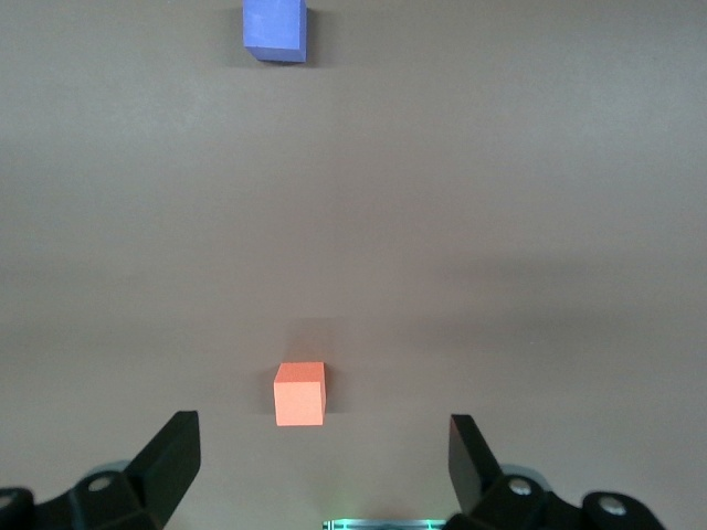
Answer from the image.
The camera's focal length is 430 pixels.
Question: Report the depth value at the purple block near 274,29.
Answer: 44.4 cm

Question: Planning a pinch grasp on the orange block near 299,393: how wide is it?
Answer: 6.7 cm

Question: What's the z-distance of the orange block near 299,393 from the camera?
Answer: 54.9 cm

